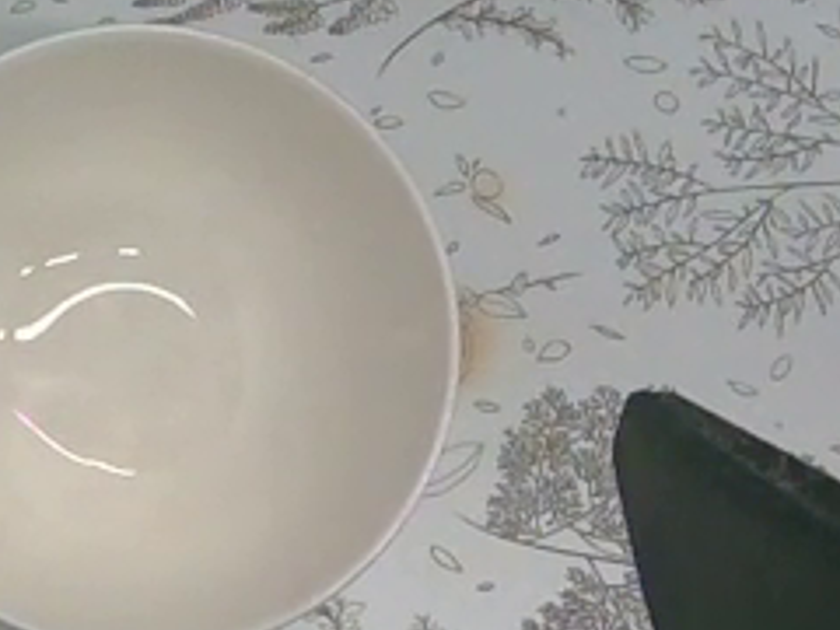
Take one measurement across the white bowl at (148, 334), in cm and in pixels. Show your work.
Physical size: about 11.7 cm
Opposite edges: (1, 620), (281, 60)
Size in the image = sqrt((281 - 1)^2 + (620 - 60)^2) = 626 px
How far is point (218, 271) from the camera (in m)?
0.314
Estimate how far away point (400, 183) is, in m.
0.266
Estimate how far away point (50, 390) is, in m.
0.309
